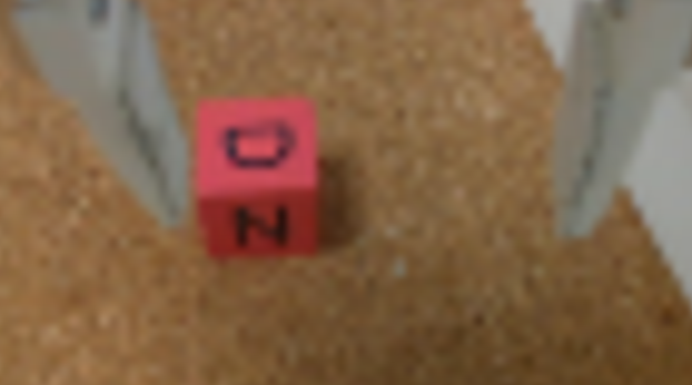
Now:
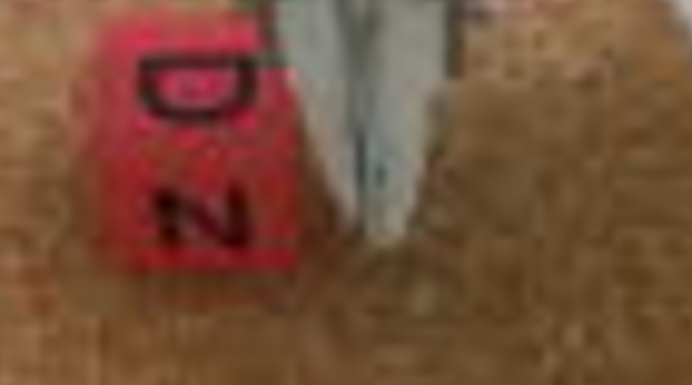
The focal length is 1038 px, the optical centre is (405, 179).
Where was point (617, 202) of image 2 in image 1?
[519, 203]
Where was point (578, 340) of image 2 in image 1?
[493, 291]
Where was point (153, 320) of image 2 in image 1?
[231, 288]
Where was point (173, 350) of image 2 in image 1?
[245, 305]
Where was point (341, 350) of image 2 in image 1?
[347, 302]
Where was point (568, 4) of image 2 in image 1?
[489, 70]
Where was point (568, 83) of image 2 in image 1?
[489, 125]
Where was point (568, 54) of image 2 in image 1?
[489, 105]
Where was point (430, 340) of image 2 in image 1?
[402, 294]
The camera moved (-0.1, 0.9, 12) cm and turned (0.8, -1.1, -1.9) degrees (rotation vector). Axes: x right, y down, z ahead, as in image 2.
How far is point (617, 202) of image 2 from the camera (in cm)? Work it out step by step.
Same point in image 1: (519, 203)
Lens distortion: small
Without the rotation = (519, 203) rotated by (-0.8, 1.1, 1.9) degrees = (538, 222)
Parallax in x = 538 − 617 = -79 px
Pixels from centre = 538 − 405 = 133 px
Depth = (focal length × move right − pixels from centre × move ahead) ÷ parallax = (1038 × (-0.1) − 133 × 12) ÷ (-79) = (-103.8 − 1596) ÷ (-79) = -1699.8 ÷ (-79) = 21.5 cm
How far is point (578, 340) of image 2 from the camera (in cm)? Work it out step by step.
Same point in image 1: (493, 291)
Lens distortion: small
Without the rotation = (493, 291) rotated by (-0.8, 1.1, 1.9) degrees = (509, 309)
Parallax in x = 509 − 578 = -69 px
Pixels from centre = 509 − 405 = 104 px
Depth = (focal length × move right − pixels from centre × move ahead) ÷ parallax = (1038 × (-0.1) − 104 × 12) ÷ (-69) = (-103.8 − 1248) ÷ (-69) = -1351.8 ÷ (-69) = 19.6 cm
